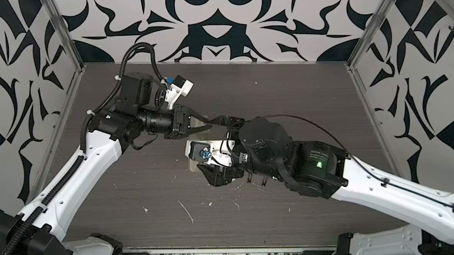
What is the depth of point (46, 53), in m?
1.047
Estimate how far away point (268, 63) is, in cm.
127.5
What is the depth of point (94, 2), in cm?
105.2
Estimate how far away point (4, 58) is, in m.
0.823
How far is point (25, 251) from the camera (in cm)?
38.7
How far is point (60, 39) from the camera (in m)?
1.133
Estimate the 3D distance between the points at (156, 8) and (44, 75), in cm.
46.7
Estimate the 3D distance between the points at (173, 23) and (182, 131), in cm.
60.9
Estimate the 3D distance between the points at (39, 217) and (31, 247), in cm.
4.1
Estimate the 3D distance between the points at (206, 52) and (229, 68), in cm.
13.1
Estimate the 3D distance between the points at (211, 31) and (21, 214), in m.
0.904
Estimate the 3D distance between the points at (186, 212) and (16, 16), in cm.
78.4
